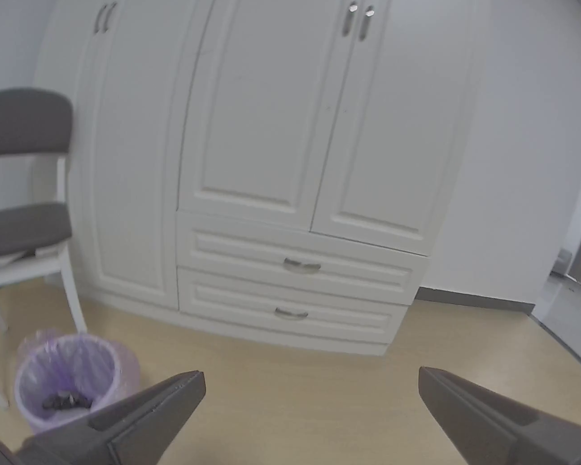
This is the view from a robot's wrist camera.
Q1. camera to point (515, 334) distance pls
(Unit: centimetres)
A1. I'd say 102.5 centimetres.

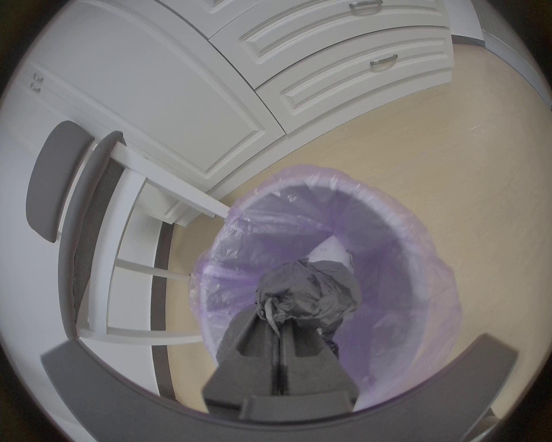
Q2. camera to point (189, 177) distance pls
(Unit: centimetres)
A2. I'd say 54.5 centimetres.

